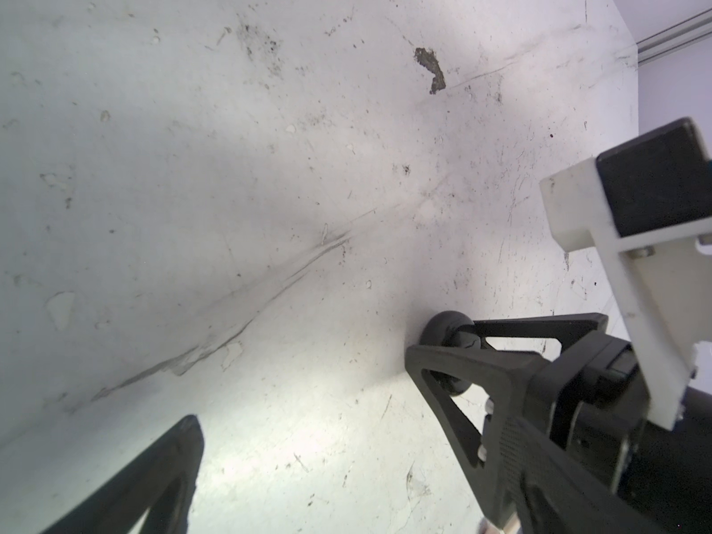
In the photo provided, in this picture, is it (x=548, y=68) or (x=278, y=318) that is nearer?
(x=278, y=318)

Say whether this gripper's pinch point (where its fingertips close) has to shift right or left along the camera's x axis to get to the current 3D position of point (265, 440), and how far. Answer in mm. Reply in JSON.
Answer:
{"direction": "left", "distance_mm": 39}

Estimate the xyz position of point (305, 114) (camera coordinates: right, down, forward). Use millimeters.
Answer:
(-25, -70, 147)

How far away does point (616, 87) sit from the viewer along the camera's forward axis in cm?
46.4

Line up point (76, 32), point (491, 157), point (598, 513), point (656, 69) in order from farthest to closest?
point (656, 69)
point (491, 157)
point (76, 32)
point (598, 513)

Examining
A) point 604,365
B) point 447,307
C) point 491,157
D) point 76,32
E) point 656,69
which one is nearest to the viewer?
point 76,32

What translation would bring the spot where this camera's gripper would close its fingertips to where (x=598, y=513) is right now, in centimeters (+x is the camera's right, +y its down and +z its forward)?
(5.0, -0.3, -3.3)

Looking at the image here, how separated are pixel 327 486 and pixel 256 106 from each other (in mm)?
172

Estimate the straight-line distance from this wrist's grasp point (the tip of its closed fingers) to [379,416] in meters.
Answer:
0.084

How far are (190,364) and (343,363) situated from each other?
2.81 inches

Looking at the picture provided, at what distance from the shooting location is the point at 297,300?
0.468 feet

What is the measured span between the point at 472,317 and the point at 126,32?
23.7 cm

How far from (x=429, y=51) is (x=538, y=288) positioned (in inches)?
8.69

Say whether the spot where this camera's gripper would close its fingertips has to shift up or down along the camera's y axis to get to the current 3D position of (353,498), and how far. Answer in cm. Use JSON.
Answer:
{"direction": "down", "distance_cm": 6.5}

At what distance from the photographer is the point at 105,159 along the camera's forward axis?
0.102 metres

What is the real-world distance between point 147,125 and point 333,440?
0.152 metres

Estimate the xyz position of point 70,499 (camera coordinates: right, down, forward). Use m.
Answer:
(-0.091, 0.069, 0.096)

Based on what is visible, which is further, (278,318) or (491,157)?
(491,157)

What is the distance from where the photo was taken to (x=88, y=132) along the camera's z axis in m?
0.099

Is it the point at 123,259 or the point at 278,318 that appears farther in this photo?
the point at 278,318

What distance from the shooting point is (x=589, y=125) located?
388 mm

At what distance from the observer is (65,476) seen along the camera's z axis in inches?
3.76

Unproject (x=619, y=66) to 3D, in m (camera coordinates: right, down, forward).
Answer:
(0.422, -0.300, 0.478)

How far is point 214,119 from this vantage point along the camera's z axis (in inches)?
4.80

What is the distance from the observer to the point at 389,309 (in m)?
0.177

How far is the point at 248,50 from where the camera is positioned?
13.1cm

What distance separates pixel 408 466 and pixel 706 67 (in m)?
0.814
